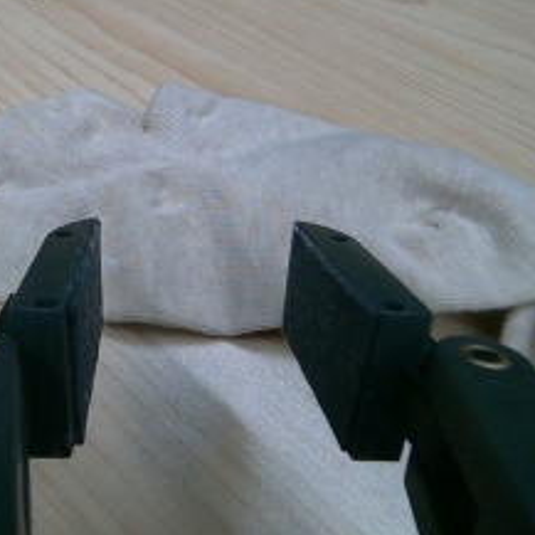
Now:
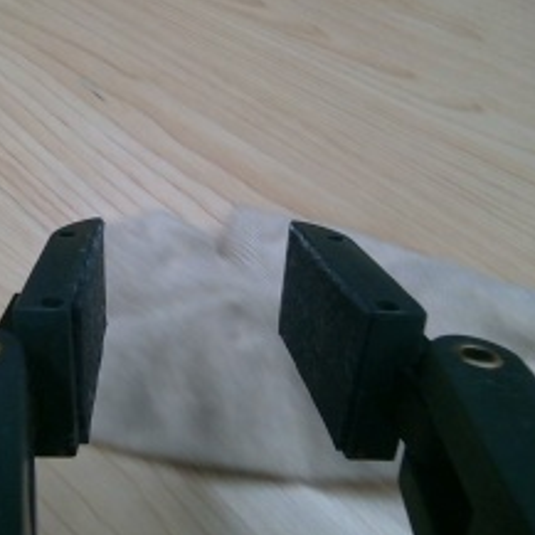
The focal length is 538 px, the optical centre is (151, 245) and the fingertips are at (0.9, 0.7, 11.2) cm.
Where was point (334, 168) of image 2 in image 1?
[270, 57]
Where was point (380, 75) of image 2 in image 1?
out of view
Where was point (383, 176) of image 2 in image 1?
[320, 63]
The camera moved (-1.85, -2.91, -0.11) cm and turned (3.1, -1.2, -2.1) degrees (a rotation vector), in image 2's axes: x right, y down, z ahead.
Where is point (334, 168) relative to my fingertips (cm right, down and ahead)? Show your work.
Same point in image 1: (270, 57)
Lens distortion: small
Corrected for the turn = (270, 57) rotated by (-3.1, 1.2, 2.1) degrees = (286, 93)
Shift in y = 93 − 168 = -75 px
Pixels from centre = 93 − 245 = -152 px
Depth = (focal length × move down − pixels from centre × move ahead) / shift = (538 × (-2.91) − (-152) × (-0.11)) / (-75) = (-1565.58 − 16.72) / (-75) = -1582.3 / (-75) = 21.1 cm
Right of the camera = (x − centre x) × depth / focal length = (334 − 151) × 21.1 / 538 = 7.2 cm
Down from the camera = (y − centre y) × depth / focal length = (168 − 245) × 21.1 / 538 = -3.0 cm
From the fingertips = (right, down, depth) − fingertips = (7.2, -3.0, 21.1) − (0.9, 0.7, 11.2) = (6.3, -3.7, 9.9) cm
Between the fingers? no
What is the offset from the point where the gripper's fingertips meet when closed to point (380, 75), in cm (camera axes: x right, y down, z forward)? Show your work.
Same point in image 1: out of view, so can't triangulate
Depth by eye ≈ 24.9 cm
Right of the camera ≈ 10.7 cm
Down from the camera ≈ -8.0 cm
From the fingertips = (right, down, depth) − fingertips = (10.7, -8.0, 24.9) − (0.9, 0.7, 11.2) = (9.8, -8.7, 13.7) cm
Between the fingers? no
